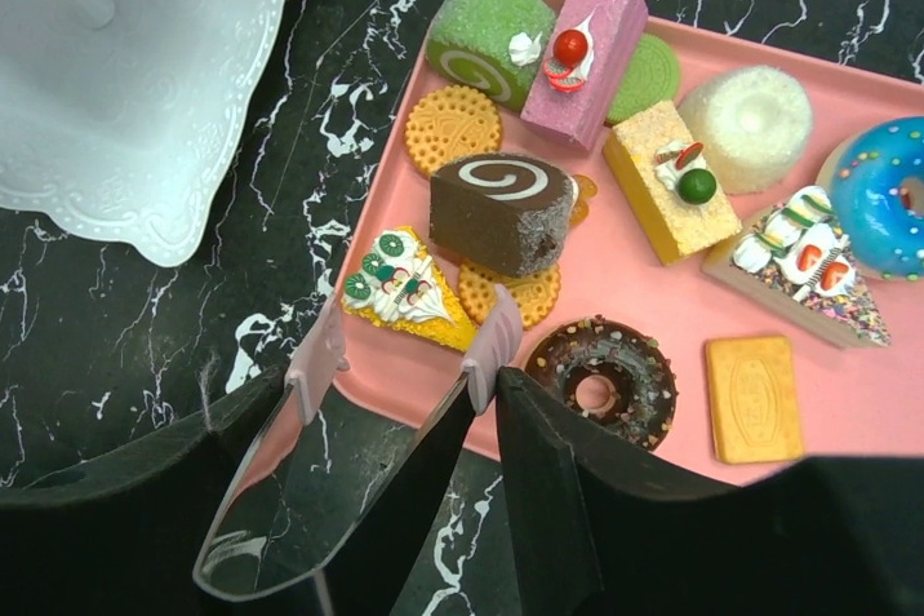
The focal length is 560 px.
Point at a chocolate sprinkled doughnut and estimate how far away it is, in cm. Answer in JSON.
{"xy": [595, 348], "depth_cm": 23.9}
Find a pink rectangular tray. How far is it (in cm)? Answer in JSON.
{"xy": [880, 395], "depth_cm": 24.8}
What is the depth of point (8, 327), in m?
0.319
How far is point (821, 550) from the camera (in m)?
0.035
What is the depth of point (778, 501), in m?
0.039
